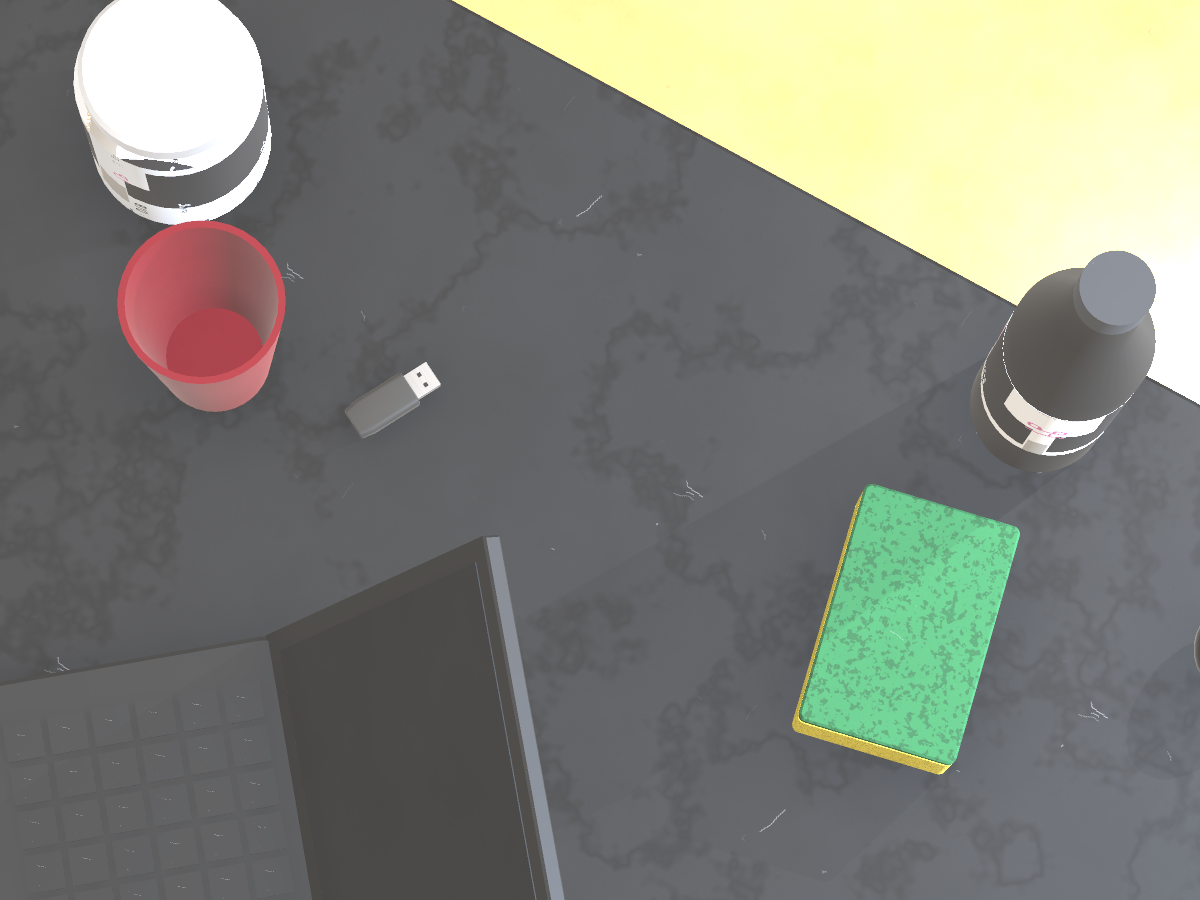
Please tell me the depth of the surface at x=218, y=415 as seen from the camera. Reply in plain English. Measured from the camera, the surface at x=218, y=415 is 1.89 m away.
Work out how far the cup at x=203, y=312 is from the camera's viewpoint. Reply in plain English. The camera depth at the cup at x=203, y=312 is 1.89 m.
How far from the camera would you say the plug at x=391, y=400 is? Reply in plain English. The camera is separated from the plug at x=391, y=400 by 1.88 m.
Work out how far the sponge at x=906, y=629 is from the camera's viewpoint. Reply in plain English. By my estimate, the sponge at x=906, y=629 is 1.84 m from the camera.
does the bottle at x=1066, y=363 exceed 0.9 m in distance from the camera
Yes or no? yes
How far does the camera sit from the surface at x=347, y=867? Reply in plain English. Measured from the camera, the surface at x=347, y=867 is 1.81 m away.
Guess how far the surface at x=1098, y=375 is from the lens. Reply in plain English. By my estimate, the surface at x=1098, y=375 is 1.74 m from the camera.
